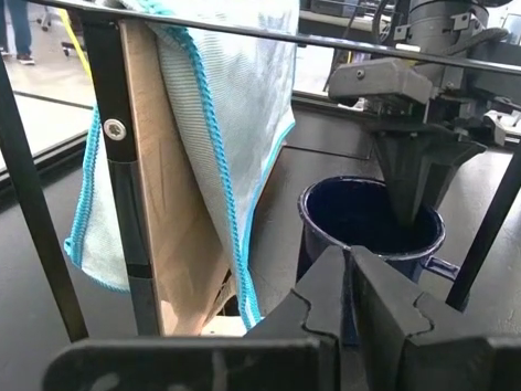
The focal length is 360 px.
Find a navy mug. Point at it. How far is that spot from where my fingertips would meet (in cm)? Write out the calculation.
Where the fingertips would meet: pixel (348, 265), depth: about 11.0 cm
Navy mug: pixel (346, 209), depth: about 29.4 cm
Ahead = object depth - fingertip depth = 29.4 - 11.0 = 18.4 cm
Right of the fingertips: about 1.5 cm
Down from the fingertips: about -1.4 cm
Distance = sqrt(ahead^2 + right^2 + down^2) = sqrt(18.4^2 + 1.5^2 + (-1.4)^2) = 18.5 cm
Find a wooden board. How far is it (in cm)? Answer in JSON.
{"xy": [188, 259], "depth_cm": 18.9}
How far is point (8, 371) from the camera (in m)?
0.209
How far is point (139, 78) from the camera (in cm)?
11.9
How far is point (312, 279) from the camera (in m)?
0.080
